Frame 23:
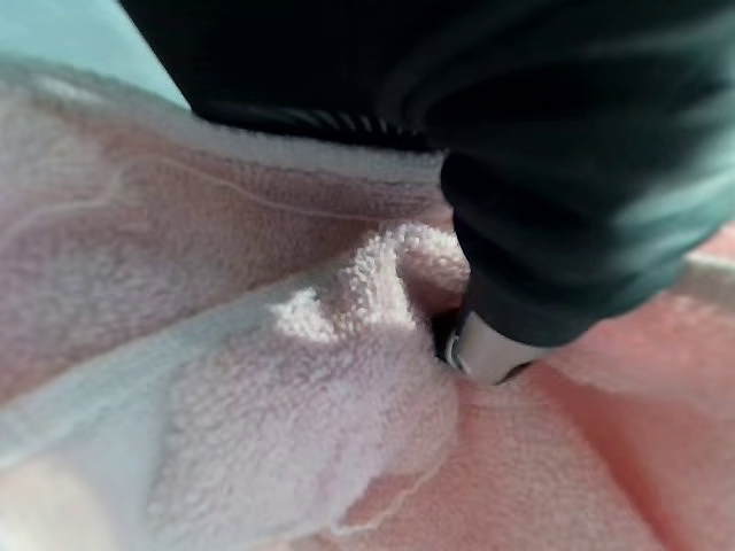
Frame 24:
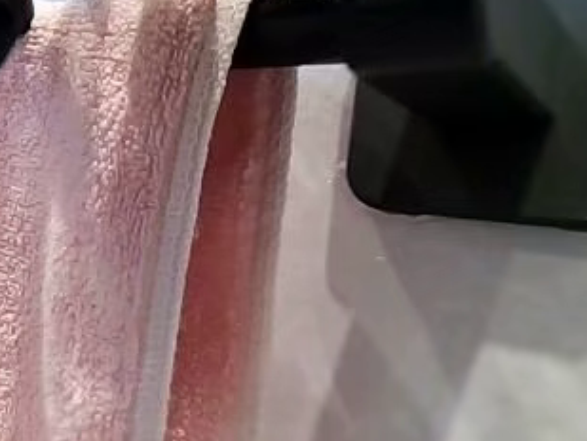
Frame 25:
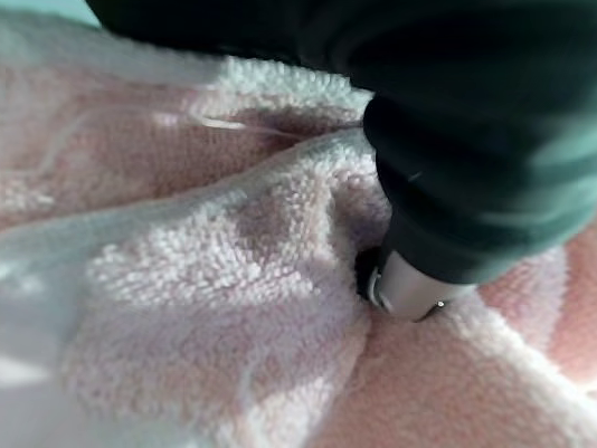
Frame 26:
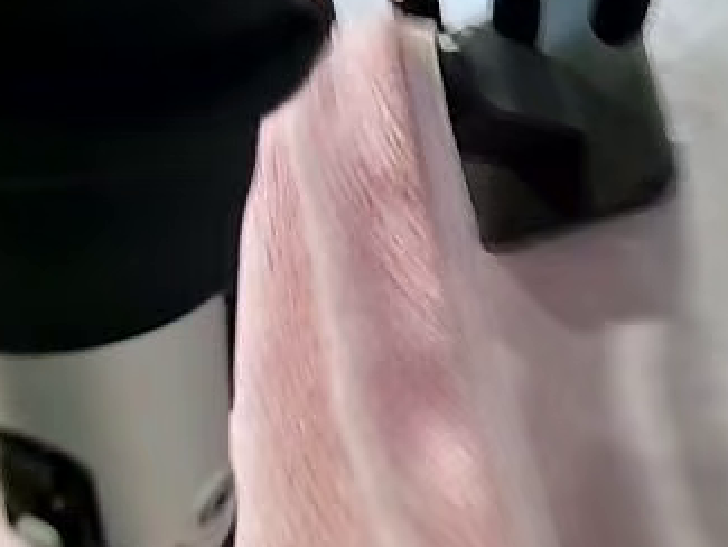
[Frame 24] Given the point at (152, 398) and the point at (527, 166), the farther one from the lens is the point at (527, 166).
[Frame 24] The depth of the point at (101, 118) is 0.12 m.
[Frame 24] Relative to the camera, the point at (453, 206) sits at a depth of 0.19 m.
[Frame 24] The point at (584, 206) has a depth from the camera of 0.19 m.
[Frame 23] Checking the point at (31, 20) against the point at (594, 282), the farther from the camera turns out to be the point at (31, 20).
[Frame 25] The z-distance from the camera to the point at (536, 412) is 0.09 m.
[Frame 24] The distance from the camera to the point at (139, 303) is 0.12 m.
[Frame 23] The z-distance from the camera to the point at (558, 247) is 0.06 m.
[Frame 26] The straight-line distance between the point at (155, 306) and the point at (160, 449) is 0.02 m.
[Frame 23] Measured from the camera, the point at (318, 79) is 0.07 m away.
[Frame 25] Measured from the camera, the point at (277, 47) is 0.08 m away.
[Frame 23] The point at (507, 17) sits 0.04 m from the camera.
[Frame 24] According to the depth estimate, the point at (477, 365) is 0.21 m from the camera.
